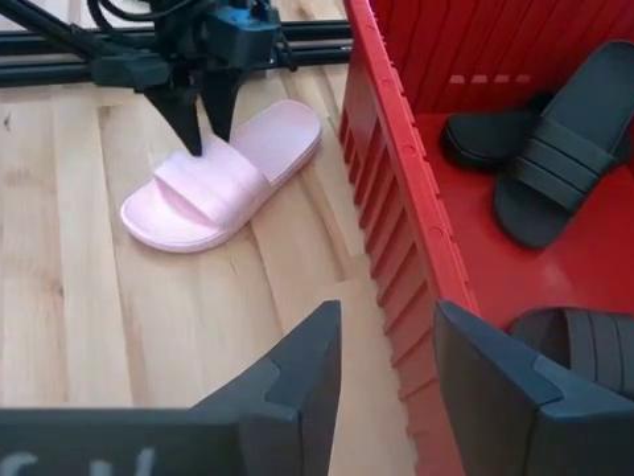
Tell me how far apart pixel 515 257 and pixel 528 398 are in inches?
18.46

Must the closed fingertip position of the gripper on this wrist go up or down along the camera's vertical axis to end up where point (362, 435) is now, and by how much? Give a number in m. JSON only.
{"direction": "down", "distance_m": 0.158}

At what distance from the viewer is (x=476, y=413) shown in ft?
0.254

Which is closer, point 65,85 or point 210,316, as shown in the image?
point 210,316

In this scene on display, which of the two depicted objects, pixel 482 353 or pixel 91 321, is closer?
pixel 482 353

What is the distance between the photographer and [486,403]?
7.3 cm

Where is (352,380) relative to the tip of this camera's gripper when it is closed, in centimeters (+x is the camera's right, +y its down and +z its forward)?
(1.4, 11.6, 29.8)

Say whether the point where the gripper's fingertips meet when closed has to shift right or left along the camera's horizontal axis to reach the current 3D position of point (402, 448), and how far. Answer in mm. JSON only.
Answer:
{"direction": "right", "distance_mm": 57}

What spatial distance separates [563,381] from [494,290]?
43.0 centimetres

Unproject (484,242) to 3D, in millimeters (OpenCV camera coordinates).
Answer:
(196, 5, 489)

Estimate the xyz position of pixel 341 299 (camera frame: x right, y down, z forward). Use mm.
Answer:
(26, 64, 445)

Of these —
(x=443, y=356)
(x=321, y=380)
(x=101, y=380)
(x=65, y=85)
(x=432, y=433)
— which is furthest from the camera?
(x=65, y=85)

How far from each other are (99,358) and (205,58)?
28.1 cm

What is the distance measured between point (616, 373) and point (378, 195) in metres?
0.272

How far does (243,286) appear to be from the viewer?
1.442ft

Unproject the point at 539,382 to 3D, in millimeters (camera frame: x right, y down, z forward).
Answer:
(34, 22, 62)

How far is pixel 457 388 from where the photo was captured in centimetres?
8.6

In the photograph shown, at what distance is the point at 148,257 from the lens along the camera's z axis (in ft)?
1.453

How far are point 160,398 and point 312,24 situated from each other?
0.535 metres

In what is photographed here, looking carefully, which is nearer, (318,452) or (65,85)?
(318,452)

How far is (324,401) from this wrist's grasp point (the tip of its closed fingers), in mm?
38

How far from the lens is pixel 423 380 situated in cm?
33.3

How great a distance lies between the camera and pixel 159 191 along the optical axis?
1.534ft

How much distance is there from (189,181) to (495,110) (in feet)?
1.388

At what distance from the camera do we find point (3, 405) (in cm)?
36.4

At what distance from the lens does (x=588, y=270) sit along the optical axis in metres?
0.483

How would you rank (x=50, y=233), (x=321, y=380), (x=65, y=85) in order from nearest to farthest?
(x=321, y=380)
(x=50, y=233)
(x=65, y=85)
